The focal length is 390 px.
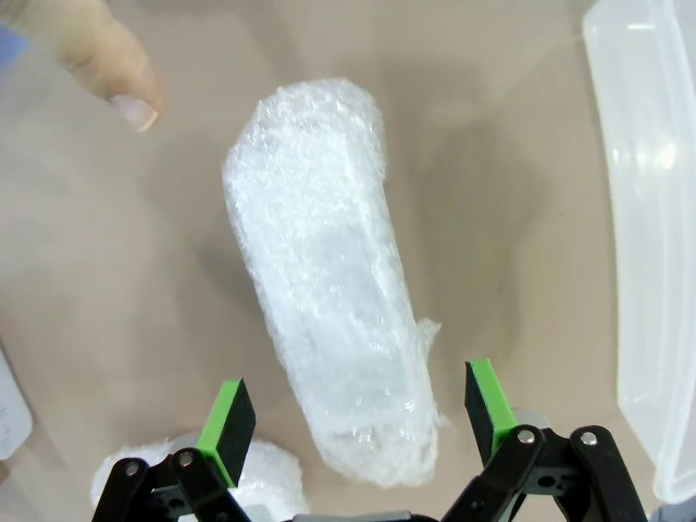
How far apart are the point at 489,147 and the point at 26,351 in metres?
0.375

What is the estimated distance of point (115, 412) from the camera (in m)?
0.253

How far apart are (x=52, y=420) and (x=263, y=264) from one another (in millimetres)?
291

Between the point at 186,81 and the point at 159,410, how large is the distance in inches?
8.79

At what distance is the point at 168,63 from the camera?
0.637 feet

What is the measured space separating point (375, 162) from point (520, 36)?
0.140 meters

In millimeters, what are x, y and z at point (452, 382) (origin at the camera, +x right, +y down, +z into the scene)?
(66, 75, 245)

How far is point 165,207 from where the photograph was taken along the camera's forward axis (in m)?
0.216

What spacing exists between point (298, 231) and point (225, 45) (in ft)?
0.442

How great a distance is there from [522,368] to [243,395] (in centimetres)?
19.0

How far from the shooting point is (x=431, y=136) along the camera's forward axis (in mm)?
207

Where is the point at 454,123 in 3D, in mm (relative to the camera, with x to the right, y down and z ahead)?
(57, -80, 205)

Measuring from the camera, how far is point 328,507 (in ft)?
0.901

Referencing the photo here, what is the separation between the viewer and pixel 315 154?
0.135m

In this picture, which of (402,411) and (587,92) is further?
(587,92)

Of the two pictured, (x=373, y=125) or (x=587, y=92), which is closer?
(x=373, y=125)

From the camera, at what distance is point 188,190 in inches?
8.41

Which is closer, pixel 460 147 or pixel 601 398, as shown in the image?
pixel 460 147

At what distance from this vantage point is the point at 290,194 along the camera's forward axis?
0.138 meters

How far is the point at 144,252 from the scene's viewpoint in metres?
0.222

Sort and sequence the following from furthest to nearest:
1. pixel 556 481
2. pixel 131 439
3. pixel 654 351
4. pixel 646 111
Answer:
pixel 131 439 → pixel 654 351 → pixel 646 111 → pixel 556 481

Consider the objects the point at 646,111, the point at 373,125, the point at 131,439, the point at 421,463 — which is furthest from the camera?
the point at 131,439

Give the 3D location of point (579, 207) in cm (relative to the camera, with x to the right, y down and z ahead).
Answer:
(14.1, -3.7, 21.5)
